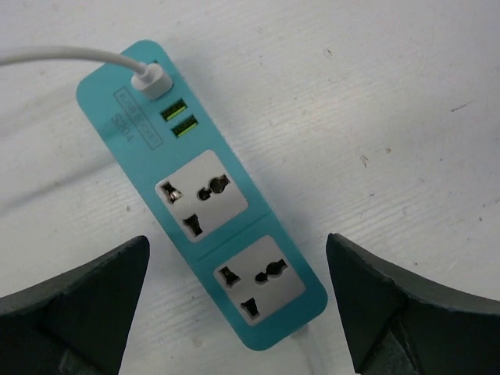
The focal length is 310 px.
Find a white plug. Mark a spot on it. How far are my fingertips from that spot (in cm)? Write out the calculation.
Where the fingertips would meet: pixel (238, 240), depth ≈ 14.8 cm
White plug: pixel (153, 82), depth ≈ 13.5 cm
Ahead = object depth - fingertip depth = 13.5 - 14.8 = -1.3 cm
Right of the fingertips ≈ -3.7 cm
Down from the fingertips ≈ -7.2 cm
Distance = √(ahead² + right² + down²) = √((-1.3)² + (-3.7)² + (-7.2)²) = 8.2 cm
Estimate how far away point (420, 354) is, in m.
0.069
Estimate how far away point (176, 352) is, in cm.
17.7
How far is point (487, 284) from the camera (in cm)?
17.8
